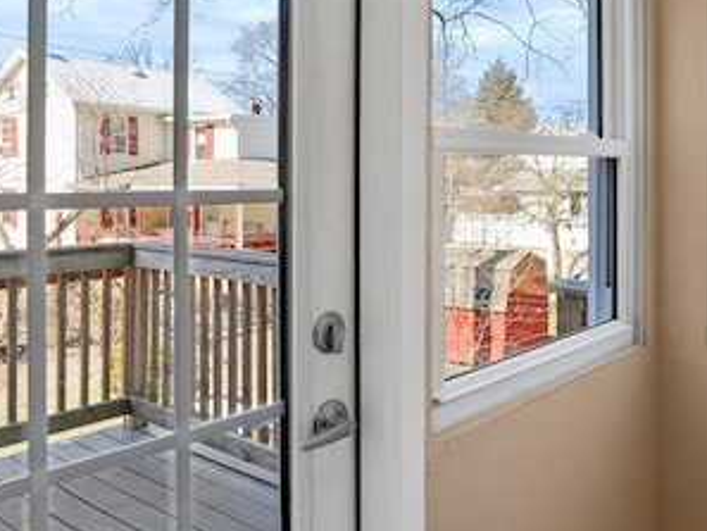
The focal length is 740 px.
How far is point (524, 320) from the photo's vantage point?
178cm

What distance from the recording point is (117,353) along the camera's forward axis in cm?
105

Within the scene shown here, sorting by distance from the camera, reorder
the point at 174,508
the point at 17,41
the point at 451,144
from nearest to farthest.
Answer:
the point at 17,41 → the point at 174,508 → the point at 451,144

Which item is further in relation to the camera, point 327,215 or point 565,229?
point 565,229

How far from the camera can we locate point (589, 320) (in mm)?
2009

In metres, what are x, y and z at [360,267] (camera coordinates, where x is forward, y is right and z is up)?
(1.31, 0.02, 0.00)

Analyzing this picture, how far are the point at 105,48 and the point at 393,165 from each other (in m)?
0.48

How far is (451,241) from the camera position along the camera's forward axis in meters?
1.54

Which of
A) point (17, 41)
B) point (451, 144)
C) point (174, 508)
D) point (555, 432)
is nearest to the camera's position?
point (17, 41)

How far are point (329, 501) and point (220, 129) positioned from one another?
0.65 metres

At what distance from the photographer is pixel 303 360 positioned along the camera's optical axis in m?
1.26

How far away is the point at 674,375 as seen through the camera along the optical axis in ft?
7.01

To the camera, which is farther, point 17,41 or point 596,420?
point 596,420

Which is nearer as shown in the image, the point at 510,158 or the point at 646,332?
the point at 510,158

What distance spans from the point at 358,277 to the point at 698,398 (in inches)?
52.5

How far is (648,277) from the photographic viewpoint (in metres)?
2.10

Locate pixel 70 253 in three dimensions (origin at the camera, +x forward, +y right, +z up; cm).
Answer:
(100, -34, 2)

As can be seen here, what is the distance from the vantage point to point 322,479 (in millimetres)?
1309

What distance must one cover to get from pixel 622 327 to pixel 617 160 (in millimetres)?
485

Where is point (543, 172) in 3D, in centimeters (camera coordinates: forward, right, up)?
(181, 49, 24)

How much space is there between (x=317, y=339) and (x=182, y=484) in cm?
29

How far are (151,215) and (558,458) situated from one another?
1172 mm

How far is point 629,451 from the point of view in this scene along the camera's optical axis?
2.07m
